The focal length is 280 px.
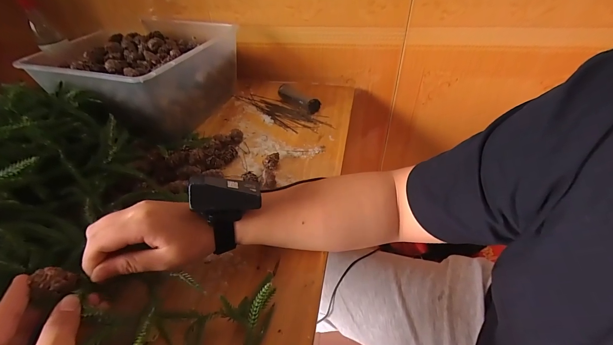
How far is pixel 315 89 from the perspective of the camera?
0.669 meters

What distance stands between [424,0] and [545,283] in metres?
0.556

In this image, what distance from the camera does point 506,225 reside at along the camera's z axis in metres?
0.258

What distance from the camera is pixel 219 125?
580 mm

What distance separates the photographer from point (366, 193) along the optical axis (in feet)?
1.132

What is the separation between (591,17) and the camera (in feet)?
1.768

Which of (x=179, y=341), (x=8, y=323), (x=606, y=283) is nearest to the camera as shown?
(x=606, y=283)

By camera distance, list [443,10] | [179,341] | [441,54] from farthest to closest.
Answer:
1. [441,54]
2. [443,10]
3. [179,341]

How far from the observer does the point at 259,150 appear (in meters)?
0.509

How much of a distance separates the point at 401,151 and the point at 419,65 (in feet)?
0.760

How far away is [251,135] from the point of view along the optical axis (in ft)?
1.784

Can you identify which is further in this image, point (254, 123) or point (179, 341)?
point (254, 123)

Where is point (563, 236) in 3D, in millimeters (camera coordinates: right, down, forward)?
(181, 45, 196)

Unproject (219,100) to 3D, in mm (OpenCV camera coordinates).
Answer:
(-203, -168, 648)

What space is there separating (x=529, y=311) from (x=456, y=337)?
0.687 feet

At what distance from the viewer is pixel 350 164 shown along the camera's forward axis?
3.705 feet

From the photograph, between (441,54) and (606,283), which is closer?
(606,283)

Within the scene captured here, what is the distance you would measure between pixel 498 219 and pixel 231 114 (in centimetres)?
52.6

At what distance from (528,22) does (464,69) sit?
5.19 inches

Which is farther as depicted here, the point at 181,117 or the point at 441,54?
the point at 441,54

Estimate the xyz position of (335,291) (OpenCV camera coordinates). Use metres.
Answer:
(0.061, 0.246, 0.574)

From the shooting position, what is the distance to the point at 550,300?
0.680ft

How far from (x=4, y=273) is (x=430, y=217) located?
0.428 metres
